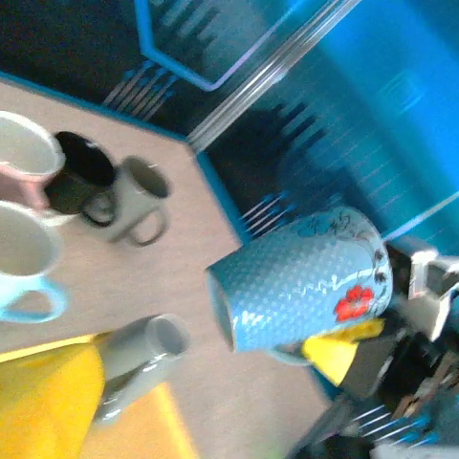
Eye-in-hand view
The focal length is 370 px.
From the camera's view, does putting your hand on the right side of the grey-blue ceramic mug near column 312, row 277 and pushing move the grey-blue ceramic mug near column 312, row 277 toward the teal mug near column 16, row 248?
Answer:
yes
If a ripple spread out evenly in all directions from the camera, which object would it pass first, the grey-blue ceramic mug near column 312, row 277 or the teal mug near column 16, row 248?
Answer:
the grey-blue ceramic mug
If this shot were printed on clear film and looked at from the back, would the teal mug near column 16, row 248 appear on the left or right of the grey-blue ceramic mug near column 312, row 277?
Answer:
right
